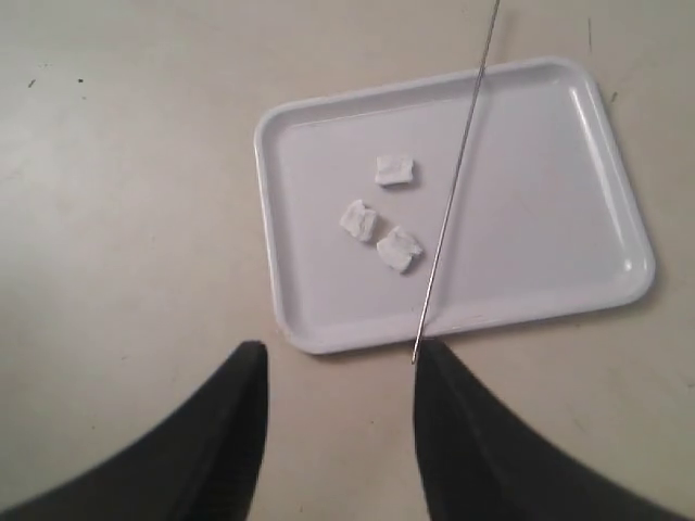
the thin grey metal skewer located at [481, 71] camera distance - 41.8 centimetres
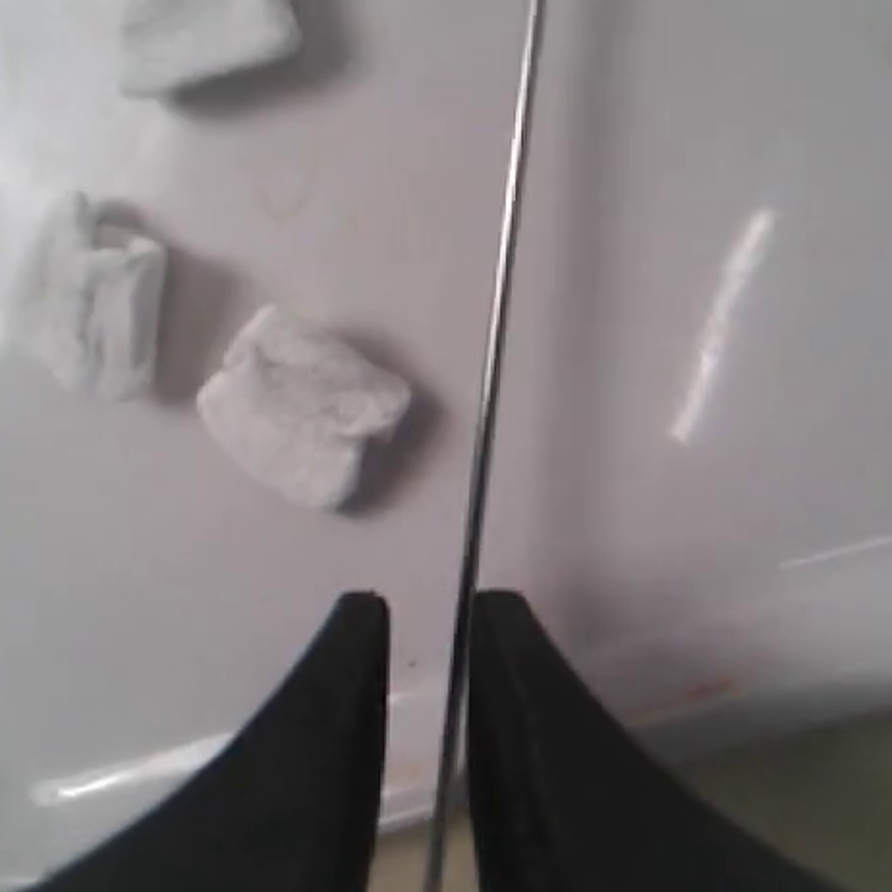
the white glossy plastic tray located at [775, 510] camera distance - 13.5 centimetres
